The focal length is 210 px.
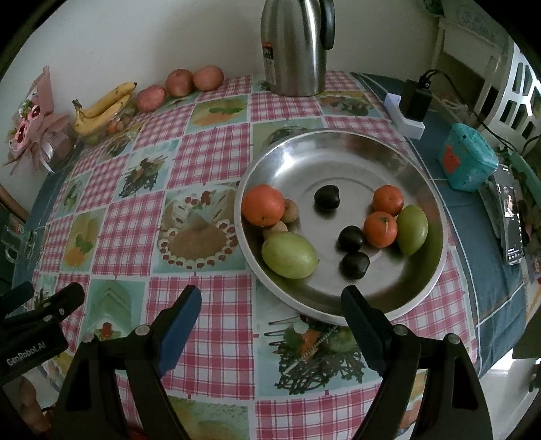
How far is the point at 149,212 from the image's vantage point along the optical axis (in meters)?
0.252

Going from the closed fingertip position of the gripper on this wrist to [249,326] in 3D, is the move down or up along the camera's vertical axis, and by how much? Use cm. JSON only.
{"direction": "down", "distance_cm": 4.9}

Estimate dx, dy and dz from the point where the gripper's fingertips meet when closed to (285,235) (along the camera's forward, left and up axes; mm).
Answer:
(47, -13, 34)

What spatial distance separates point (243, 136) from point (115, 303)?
29.9 cm

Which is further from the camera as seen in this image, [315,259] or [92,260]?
[92,260]

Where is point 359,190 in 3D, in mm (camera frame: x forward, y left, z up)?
(234, -110, 52)

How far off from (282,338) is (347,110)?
36.8 cm

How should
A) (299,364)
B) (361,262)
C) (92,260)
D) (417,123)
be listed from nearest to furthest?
(299,364)
(361,262)
(92,260)
(417,123)

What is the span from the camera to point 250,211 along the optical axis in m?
0.184

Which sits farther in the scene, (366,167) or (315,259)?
(366,167)

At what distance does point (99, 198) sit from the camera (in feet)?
0.929

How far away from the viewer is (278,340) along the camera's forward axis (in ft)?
0.550

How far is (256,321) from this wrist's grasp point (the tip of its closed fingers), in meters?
0.068

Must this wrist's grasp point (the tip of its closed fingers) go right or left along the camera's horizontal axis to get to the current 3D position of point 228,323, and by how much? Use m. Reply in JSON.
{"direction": "left", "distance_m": 0.039}

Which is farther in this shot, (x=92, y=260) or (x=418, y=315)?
(x=92, y=260)

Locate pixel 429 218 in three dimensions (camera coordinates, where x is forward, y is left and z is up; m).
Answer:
(0.186, -0.185, 0.016)

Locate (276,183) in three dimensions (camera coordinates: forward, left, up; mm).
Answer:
(242, -8, 58)

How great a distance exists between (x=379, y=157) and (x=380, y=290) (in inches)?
6.68

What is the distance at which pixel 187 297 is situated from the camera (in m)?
0.093

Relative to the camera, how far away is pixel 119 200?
271 millimetres

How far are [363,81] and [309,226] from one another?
43.8 centimetres

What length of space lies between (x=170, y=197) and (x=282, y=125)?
0.661 ft

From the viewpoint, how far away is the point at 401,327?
6.7cm

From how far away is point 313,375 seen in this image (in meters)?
0.146

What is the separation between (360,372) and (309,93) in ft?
1.462

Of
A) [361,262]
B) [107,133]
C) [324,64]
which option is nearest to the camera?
[361,262]

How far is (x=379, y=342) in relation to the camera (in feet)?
0.206
